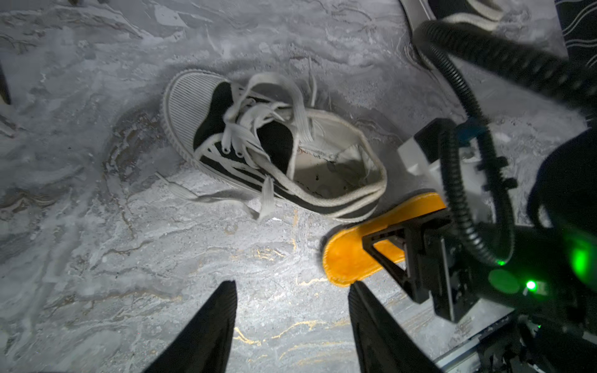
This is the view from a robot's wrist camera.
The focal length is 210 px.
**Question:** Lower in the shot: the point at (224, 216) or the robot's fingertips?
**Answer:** the robot's fingertips

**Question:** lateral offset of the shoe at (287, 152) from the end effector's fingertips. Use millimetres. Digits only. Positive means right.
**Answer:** -5

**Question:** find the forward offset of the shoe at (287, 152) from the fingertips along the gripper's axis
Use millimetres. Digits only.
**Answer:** 101

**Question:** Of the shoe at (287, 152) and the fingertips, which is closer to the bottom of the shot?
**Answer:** the fingertips

